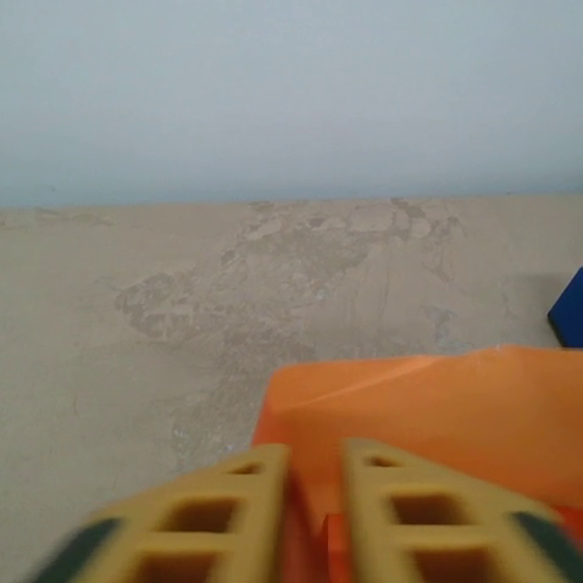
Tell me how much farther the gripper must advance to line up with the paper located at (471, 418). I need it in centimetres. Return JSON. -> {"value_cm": 3.2}
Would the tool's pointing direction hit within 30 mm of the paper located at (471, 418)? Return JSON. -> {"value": false}
